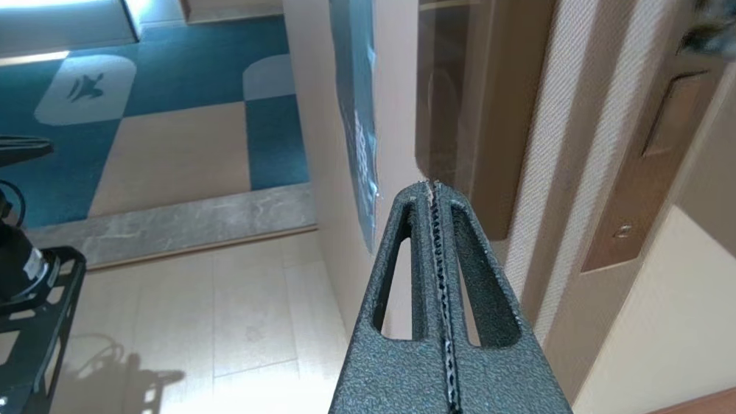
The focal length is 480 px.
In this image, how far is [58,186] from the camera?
1726mm

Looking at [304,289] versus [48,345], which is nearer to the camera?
[48,345]

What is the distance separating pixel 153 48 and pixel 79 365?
204.4 cm

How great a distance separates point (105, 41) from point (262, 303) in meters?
2.236

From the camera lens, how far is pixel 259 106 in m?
2.080

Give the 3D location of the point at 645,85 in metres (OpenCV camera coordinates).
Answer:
(0.084, -0.037, 0.141)

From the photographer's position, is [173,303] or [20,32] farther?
[20,32]

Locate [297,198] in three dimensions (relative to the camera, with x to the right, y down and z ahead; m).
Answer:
(-0.233, -0.027, 1.579)

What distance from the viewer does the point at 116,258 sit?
4.613ft

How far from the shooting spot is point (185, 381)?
3.633 feet

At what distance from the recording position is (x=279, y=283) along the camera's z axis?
4.304 ft

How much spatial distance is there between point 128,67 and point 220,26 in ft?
2.062

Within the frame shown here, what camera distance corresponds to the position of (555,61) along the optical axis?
0.156 m

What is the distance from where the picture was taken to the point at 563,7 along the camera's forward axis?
0.476 ft

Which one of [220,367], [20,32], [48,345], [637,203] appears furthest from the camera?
[20,32]

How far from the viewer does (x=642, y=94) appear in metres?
0.143

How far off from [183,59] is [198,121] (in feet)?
2.333

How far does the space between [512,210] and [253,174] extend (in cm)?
156.9

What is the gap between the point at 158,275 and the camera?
4.509 feet

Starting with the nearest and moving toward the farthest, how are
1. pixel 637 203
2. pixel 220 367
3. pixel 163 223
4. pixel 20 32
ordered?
pixel 637 203 → pixel 220 367 → pixel 163 223 → pixel 20 32

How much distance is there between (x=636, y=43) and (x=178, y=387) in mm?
1185

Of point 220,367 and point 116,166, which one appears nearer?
point 220,367

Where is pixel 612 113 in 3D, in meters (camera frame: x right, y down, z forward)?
(0.078, -0.030, 0.150)
